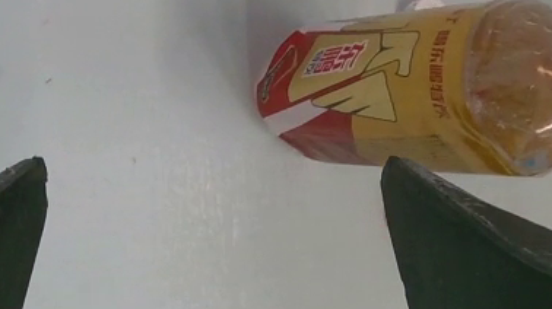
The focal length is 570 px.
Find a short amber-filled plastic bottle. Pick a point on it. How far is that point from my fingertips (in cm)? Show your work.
Where the fingertips would meet: at (214, 168), depth ≈ 14.9 cm
Short amber-filled plastic bottle: at (497, 88), depth ≈ 18.7 cm
Ahead = object depth - fingertip depth = 18.7 - 14.9 = 3.8 cm
Right of the fingertips ≈ 9.3 cm
Down from the fingertips ≈ -2.2 cm
Straight-line distance = sqrt(ahead^2 + right^2 + down^2) = sqrt(3.8^2 + 9.3^2 + (-2.2)^2) = 10.3 cm
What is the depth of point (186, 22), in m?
0.290
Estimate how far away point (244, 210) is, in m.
0.302
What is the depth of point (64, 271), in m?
0.260
